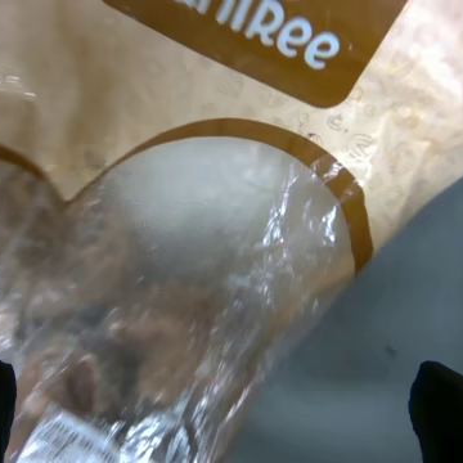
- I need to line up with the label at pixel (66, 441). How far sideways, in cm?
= left: 3.9
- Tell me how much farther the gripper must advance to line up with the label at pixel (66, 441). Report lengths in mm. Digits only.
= 8
